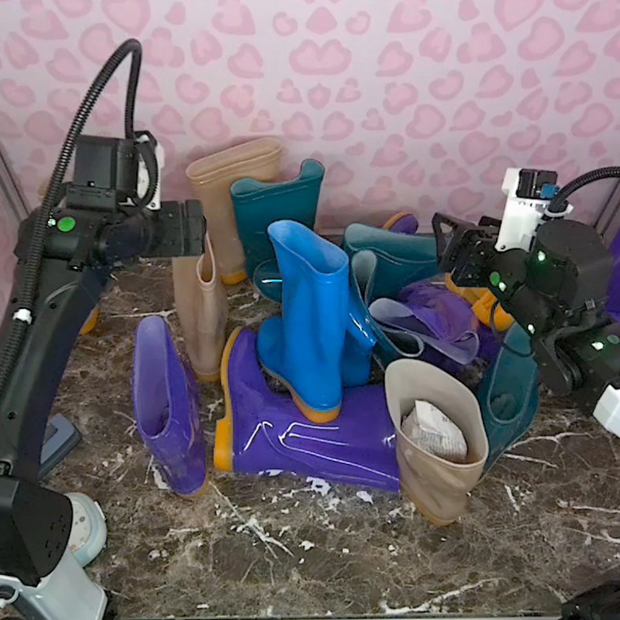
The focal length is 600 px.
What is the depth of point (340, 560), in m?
0.829
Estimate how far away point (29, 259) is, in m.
0.511
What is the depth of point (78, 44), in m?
0.963
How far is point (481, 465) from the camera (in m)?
0.643
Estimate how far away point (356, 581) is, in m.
0.814
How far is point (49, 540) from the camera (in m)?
0.477
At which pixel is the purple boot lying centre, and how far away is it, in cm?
(259, 430), 87.7 cm
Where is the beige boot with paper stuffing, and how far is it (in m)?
(438, 411), 0.747 m
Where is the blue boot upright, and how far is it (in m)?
(317, 346), 0.810 m
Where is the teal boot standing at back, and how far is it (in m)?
(259, 204), 0.942 m
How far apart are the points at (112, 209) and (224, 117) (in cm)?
54.9
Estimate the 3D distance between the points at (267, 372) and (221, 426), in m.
0.119
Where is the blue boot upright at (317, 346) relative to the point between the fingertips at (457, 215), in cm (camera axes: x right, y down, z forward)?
-17.3, 17.1, 6.2
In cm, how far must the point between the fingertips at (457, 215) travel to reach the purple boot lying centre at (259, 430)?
41.6
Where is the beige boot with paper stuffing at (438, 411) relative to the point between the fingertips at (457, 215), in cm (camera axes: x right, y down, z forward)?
-2.3, 24.7, -0.1
